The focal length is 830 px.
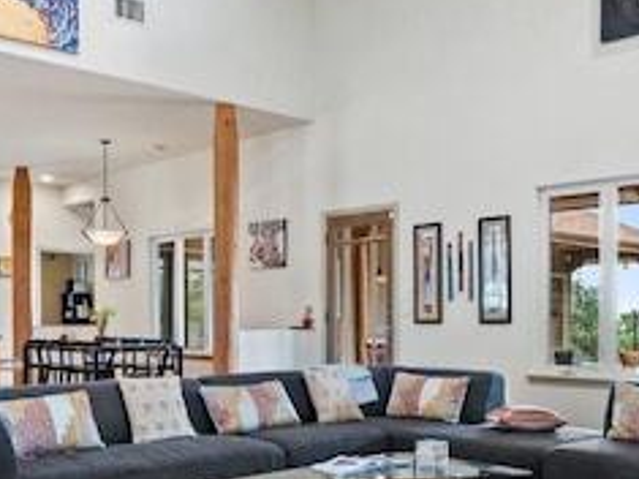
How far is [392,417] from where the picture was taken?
5726 mm

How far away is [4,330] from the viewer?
39.7 ft

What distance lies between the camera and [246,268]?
970 centimetres

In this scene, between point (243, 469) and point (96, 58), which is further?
point (96, 58)

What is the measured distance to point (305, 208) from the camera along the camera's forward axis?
902 centimetres

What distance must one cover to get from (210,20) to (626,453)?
5.55 metres

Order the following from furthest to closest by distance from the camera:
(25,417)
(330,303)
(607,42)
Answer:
(330,303) → (607,42) → (25,417)

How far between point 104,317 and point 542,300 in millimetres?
4456

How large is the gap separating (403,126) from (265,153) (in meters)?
1.93

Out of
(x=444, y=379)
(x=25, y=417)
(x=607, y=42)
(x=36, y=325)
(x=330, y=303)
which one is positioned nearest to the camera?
(x=25, y=417)

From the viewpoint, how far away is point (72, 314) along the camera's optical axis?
1223 cm

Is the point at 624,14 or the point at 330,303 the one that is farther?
the point at 330,303

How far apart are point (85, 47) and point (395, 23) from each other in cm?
306

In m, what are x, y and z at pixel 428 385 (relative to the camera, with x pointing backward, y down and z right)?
(-5.68, 1.02, 0.76)

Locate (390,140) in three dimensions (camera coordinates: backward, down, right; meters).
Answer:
(-8.32, -0.96, 0.71)

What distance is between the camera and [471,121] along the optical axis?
766 centimetres

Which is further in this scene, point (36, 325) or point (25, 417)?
point (36, 325)

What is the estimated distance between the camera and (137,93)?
7.72 meters

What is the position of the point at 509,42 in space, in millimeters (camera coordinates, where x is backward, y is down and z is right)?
(-7444, -1708, 1680)

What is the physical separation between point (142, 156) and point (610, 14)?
19.8 feet

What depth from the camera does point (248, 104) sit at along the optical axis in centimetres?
832

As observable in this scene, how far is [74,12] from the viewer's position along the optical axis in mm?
6942

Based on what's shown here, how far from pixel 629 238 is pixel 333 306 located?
10.8ft
